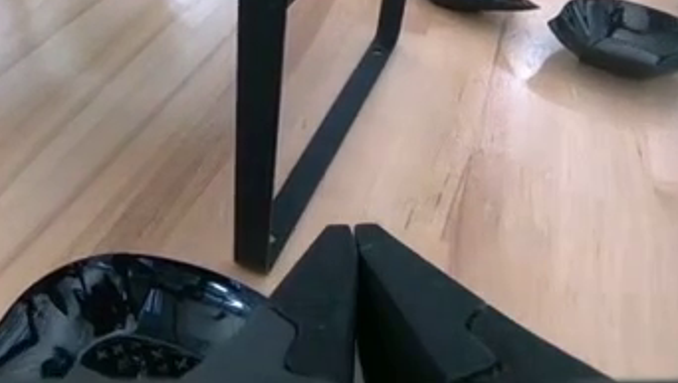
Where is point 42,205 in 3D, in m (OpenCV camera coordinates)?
(-0.133, 0.006, 0.280)

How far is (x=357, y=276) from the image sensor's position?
8.5cm

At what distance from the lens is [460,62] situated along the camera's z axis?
412 mm

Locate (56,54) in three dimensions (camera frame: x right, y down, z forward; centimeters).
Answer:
(-16.8, -8.1, 36.6)

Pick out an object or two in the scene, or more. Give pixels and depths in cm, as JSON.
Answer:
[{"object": "rounded plate", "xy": [125, 324], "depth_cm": 20.8}]

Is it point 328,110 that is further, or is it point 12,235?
point 328,110

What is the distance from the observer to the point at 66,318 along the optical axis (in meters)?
0.206

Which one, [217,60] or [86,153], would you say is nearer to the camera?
[86,153]

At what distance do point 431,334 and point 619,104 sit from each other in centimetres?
37.3

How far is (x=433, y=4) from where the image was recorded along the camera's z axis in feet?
1.528

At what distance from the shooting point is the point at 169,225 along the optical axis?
0.282m

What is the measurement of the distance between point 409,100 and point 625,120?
0.421 ft

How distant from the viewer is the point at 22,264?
0.840ft

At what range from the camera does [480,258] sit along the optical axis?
29.2cm

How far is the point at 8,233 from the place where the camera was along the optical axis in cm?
26.7

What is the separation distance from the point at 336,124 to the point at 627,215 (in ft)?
0.501

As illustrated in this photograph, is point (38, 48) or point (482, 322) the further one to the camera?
point (38, 48)

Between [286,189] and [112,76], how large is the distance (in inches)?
5.24
